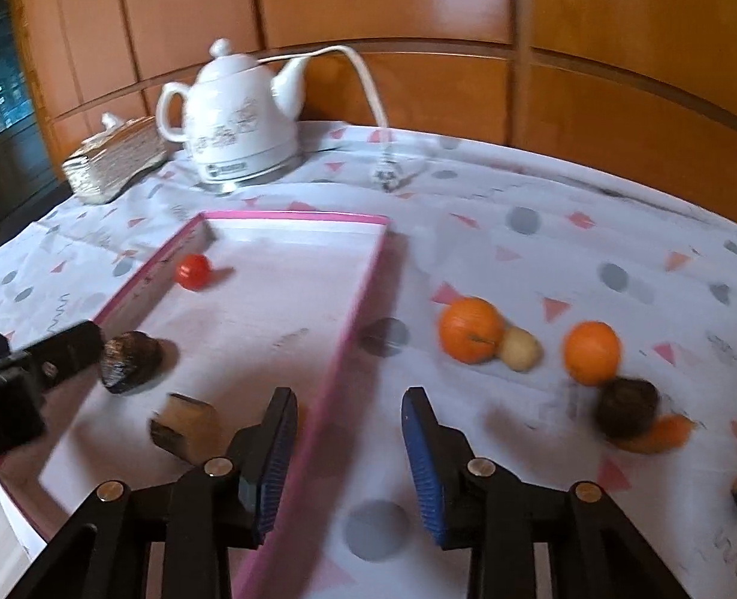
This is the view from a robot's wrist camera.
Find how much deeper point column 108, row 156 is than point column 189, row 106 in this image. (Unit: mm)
83 millimetres
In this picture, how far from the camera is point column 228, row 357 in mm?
226 millimetres
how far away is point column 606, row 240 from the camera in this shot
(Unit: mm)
288 millimetres
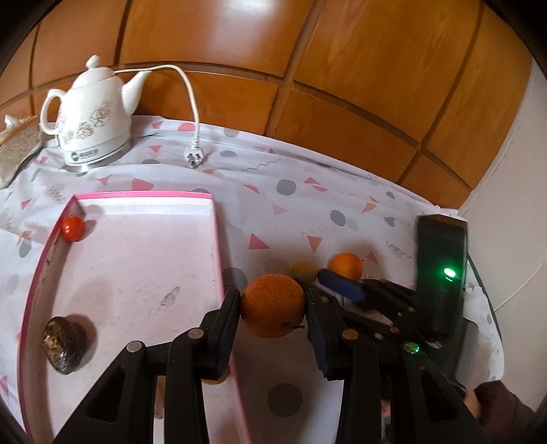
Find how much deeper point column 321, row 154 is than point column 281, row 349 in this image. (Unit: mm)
263 millimetres
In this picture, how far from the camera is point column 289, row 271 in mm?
234 millimetres
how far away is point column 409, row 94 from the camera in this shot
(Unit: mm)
318 millimetres
